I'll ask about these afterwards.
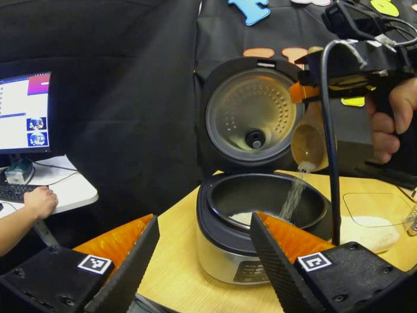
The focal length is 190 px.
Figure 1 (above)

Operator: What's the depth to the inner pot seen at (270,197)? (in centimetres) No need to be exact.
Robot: 36 centimeters
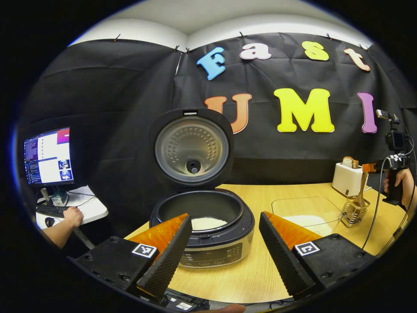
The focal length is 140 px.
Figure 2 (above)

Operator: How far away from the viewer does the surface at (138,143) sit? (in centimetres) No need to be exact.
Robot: 85 centimeters
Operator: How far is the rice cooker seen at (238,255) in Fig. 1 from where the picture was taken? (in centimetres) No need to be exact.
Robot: 18 centimeters
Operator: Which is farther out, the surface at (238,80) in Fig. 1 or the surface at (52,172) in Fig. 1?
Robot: The surface at (52,172) in Fig. 1
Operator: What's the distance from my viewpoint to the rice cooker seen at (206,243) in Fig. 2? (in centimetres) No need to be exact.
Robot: 17 centimeters
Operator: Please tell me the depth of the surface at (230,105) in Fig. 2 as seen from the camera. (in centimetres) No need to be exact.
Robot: 80 centimeters
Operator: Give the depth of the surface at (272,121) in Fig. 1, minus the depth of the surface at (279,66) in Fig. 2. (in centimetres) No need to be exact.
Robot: -24 centimeters
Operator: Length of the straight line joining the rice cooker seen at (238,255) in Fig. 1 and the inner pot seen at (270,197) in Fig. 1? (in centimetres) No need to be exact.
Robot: 21 centimeters
